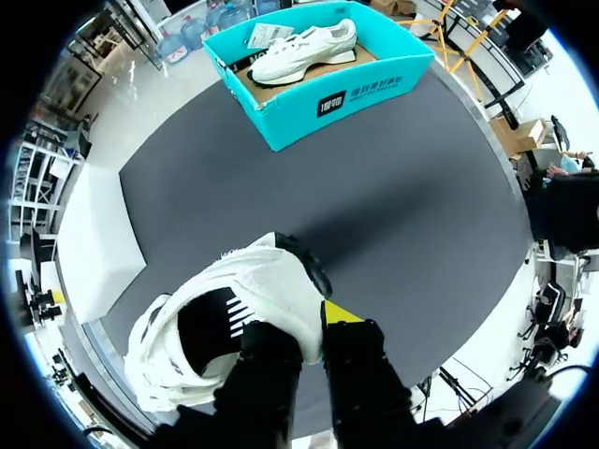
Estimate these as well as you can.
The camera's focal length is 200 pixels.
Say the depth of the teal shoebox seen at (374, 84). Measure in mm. 282 mm
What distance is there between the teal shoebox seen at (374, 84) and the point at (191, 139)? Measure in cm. 41.0 cm
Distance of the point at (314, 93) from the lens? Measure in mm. 238 mm
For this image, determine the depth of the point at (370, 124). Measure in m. 0.372 m
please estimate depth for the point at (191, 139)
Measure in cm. 35.6 cm
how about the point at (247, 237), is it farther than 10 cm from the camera Yes
